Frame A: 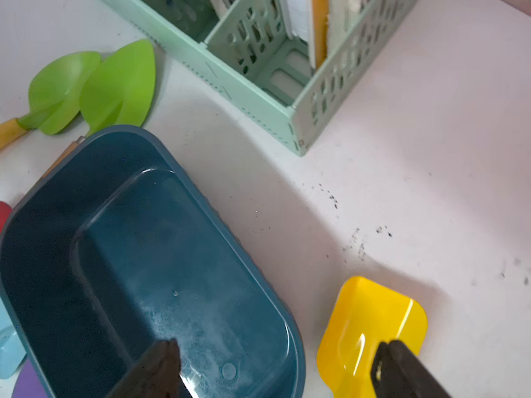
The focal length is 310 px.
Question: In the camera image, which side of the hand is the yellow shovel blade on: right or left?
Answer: right

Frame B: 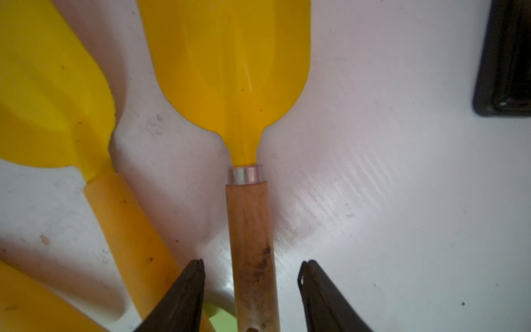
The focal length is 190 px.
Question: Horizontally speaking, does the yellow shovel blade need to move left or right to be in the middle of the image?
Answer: right

